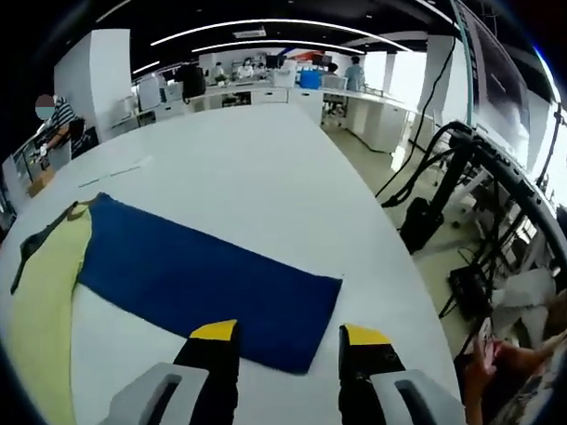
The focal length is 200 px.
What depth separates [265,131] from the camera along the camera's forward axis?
48.8 cm

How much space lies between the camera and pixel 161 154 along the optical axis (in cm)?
42.8

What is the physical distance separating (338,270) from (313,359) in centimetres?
8.0

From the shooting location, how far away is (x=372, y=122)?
2368 mm

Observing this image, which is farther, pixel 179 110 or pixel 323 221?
pixel 179 110

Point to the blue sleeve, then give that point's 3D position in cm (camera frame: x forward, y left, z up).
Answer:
(204,275), at (15.6, 7.0, -5.4)

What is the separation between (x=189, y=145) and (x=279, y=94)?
6.077ft

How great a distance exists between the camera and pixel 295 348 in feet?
0.373

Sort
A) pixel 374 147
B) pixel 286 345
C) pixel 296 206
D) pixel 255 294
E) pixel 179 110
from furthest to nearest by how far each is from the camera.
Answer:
1. pixel 374 147
2. pixel 179 110
3. pixel 296 206
4. pixel 255 294
5. pixel 286 345

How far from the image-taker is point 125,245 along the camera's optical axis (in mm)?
177

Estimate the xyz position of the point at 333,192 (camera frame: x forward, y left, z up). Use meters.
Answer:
(0.261, -0.067, 0.028)

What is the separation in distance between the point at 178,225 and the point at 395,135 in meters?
2.937

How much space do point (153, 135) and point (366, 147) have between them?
2689 millimetres

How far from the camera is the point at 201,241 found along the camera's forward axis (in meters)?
0.184

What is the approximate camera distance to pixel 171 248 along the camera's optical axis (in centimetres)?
17.6

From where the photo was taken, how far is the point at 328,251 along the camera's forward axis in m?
0.179

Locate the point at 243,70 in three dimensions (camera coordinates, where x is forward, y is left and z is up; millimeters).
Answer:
(4301, 1072, 3936)

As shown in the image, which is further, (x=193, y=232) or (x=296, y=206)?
(x=296, y=206)
